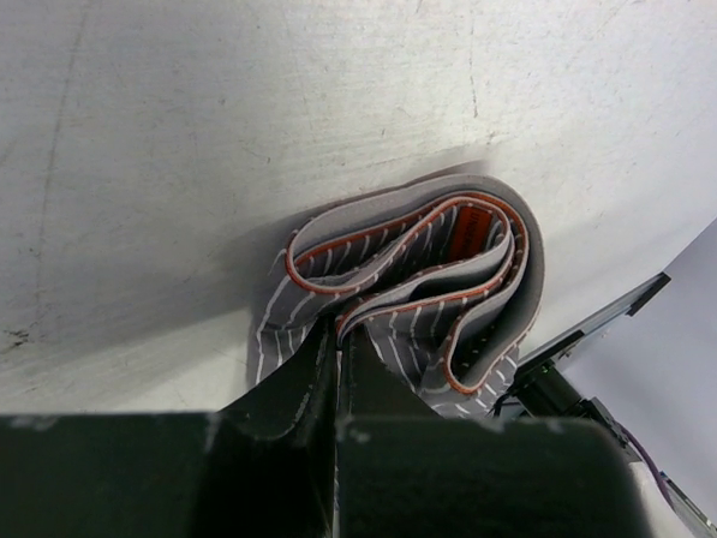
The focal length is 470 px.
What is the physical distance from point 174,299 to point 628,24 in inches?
6.33

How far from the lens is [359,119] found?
0.112m

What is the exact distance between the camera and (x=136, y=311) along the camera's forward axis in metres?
0.116

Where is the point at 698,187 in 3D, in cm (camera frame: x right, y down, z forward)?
(28.7, -6.8, 39.2)

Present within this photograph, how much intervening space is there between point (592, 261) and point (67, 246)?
1.179 feet

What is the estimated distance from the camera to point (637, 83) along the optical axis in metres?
0.183

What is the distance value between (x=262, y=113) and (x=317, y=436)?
73 millimetres

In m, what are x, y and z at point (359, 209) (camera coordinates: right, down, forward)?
(0.000, -0.017, 0.134)

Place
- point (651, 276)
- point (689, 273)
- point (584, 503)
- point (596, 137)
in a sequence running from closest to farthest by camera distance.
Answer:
point (584, 503) < point (596, 137) < point (651, 276) < point (689, 273)

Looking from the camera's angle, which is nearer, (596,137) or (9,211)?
(9,211)

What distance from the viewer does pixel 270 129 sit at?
9.9 centimetres

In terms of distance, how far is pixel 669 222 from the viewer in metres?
0.431

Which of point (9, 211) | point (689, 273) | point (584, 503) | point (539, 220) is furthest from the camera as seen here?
point (689, 273)

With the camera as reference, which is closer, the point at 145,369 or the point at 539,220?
the point at 145,369

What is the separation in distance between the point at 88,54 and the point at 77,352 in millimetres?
74

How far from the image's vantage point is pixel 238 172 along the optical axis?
10.3 centimetres

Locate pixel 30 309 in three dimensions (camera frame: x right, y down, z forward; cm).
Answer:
(-6.8, 0.8, 9.7)

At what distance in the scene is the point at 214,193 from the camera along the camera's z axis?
4.05 inches

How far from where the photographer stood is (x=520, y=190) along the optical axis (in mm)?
193

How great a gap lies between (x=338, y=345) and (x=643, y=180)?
0.828 feet

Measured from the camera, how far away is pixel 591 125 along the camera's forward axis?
18.6 centimetres

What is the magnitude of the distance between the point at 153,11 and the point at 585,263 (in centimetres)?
35.1

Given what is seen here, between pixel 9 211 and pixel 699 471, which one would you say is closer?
pixel 9 211
